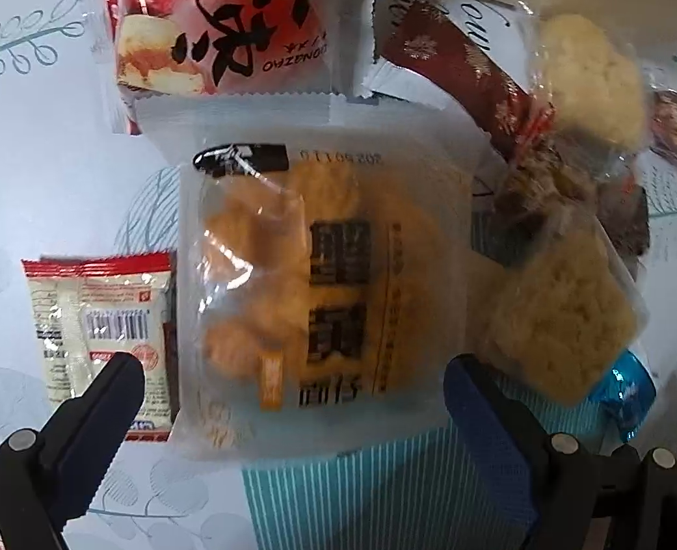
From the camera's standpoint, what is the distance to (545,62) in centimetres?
13.5

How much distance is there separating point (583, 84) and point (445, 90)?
67 millimetres

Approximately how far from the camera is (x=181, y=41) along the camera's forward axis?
8.3 centimetres

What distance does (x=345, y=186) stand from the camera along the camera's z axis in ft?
0.331

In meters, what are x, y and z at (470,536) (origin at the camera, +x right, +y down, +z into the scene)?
(0.088, 0.165, 0.205)

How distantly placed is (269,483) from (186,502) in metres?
0.045

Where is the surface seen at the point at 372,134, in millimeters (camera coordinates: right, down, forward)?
(10, -39, 108)

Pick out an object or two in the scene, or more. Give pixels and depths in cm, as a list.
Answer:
- orange puff pack [324,289]: 9.9 cm

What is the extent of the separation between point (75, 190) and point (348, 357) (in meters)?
0.126

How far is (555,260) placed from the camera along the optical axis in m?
0.127

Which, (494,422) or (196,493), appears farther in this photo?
(196,493)

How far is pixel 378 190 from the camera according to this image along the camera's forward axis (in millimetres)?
104

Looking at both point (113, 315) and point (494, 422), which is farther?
point (113, 315)

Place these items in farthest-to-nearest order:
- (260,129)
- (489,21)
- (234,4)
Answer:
(489,21)
(260,129)
(234,4)

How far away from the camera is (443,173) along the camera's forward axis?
0.116 metres

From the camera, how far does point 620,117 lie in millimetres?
142

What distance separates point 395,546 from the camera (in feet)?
0.640

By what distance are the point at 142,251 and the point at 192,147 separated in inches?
2.64
